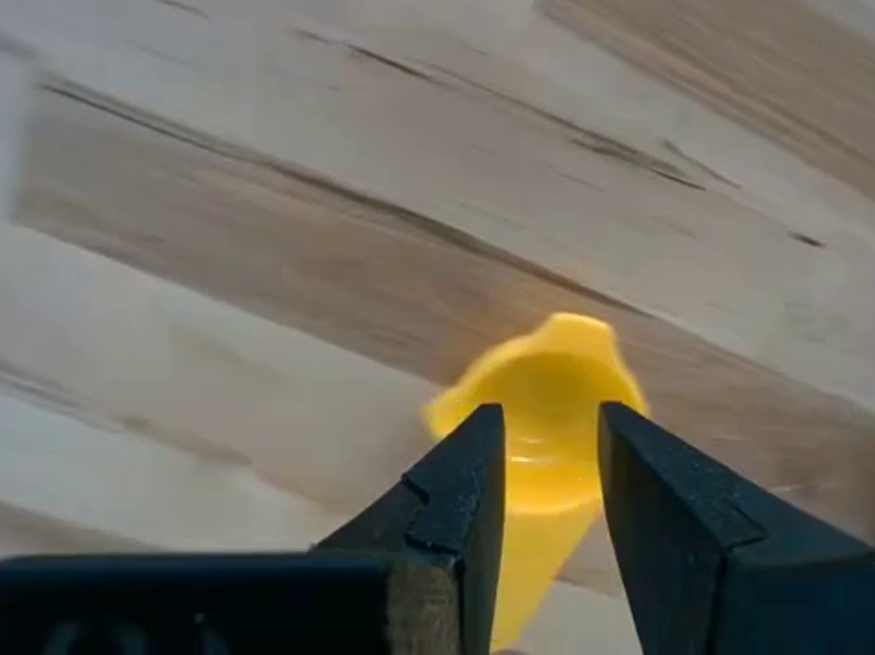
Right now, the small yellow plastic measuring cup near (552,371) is 2.1 inches from the gripper tips.
